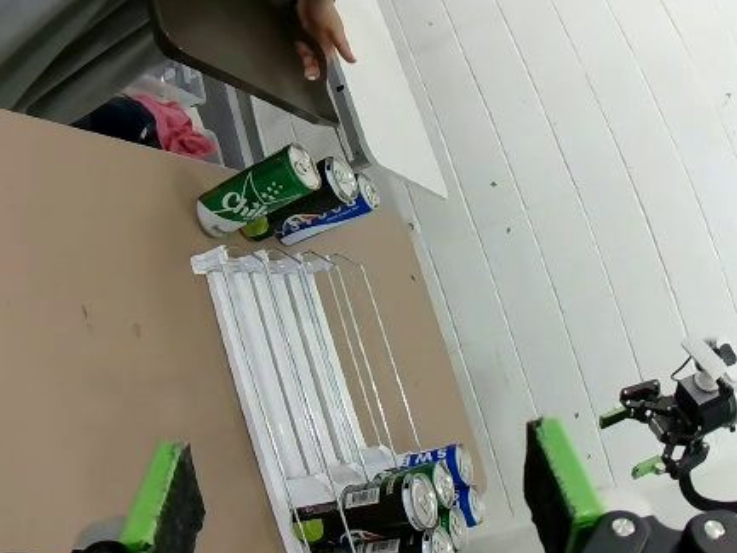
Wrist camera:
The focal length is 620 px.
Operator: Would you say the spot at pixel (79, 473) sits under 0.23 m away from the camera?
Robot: nope
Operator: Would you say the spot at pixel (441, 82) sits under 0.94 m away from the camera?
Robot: nope
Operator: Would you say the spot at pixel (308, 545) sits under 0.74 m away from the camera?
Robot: yep
